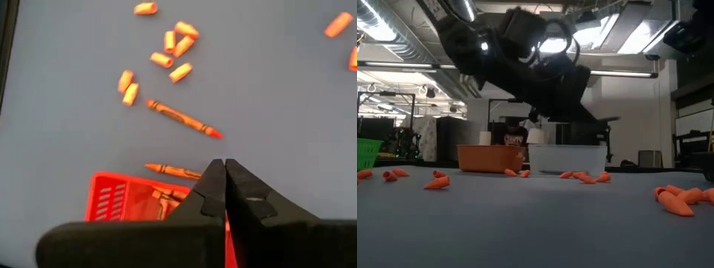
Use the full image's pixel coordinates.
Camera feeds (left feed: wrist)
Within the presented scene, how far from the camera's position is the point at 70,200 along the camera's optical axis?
0.971ft

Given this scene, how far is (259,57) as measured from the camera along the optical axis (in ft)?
0.829

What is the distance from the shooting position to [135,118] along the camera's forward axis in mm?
281

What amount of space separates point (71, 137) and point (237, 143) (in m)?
0.193

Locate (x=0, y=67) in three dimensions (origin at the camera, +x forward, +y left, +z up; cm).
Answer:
(31.4, 21.7, 8.1)

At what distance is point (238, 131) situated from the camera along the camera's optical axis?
0.257m

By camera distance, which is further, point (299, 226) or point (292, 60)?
point (292, 60)

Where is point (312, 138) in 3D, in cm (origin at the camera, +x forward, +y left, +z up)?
(24.2, -14.1, -0.4)

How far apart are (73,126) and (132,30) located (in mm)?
131

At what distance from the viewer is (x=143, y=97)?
279 mm

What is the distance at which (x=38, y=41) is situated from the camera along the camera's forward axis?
30.5 cm

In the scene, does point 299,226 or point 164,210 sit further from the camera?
point 164,210

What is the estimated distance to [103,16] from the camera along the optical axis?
0.288 metres

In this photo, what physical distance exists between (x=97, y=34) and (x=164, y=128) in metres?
0.135

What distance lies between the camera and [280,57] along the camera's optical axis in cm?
24.8

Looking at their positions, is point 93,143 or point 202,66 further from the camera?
point 93,143

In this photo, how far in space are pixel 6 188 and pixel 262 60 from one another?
0.338 m
